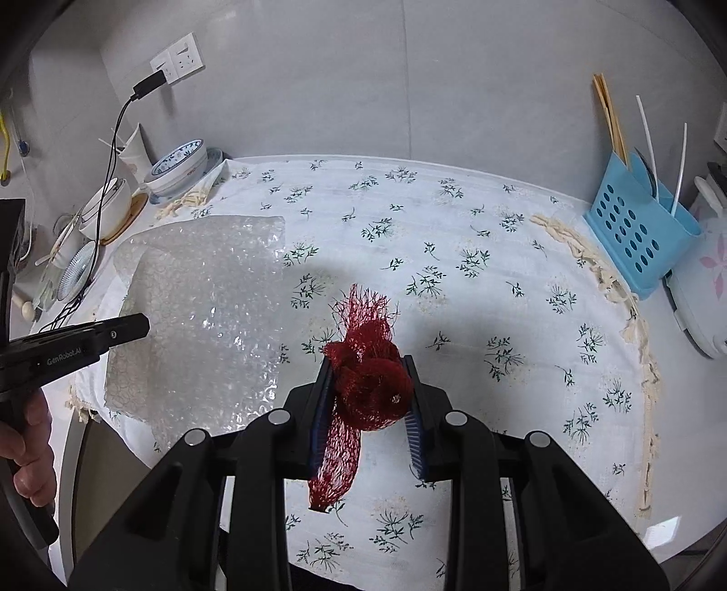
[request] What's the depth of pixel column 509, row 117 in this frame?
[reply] 30.1 centimeters.
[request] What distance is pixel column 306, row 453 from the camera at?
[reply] Estimated at 6.3 centimeters.
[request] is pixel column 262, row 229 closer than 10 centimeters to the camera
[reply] No
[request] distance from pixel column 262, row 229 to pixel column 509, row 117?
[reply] Straight line: 36.2 centimeters.
